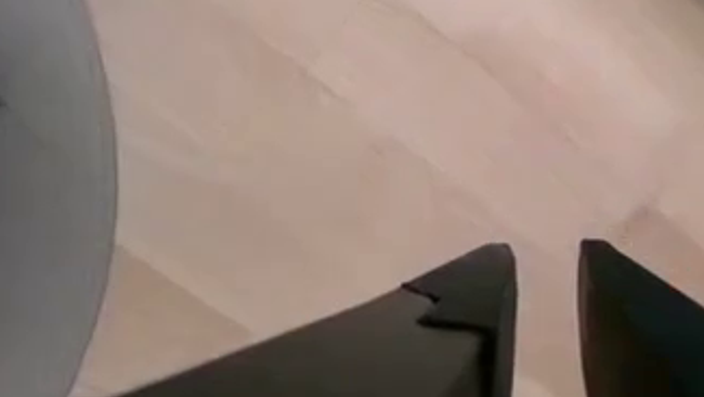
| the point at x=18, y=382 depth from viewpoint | 27.2 cm |
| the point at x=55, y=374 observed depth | 27.4 cm |
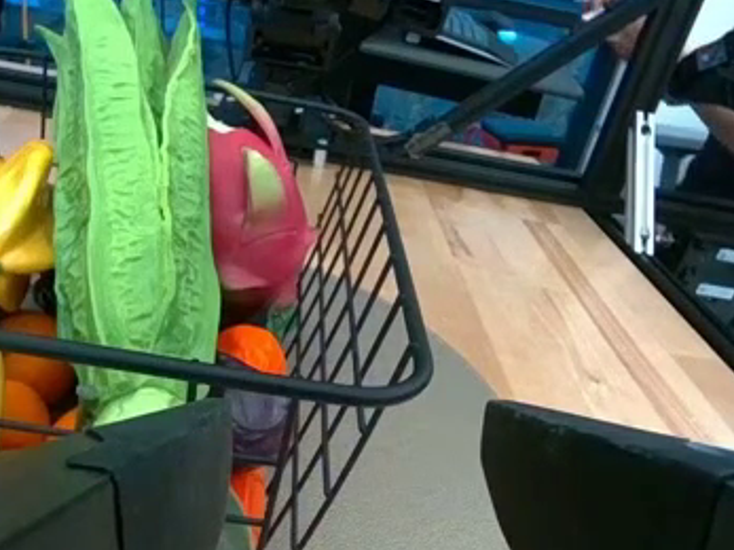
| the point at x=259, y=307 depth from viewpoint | 38.0 cm |
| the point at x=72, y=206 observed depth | 25.2 cm |
